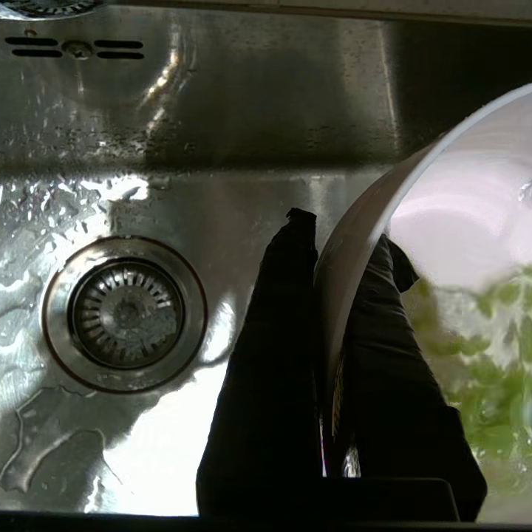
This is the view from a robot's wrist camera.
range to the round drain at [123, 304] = 36 centimeters
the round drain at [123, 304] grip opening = 12 centimeters
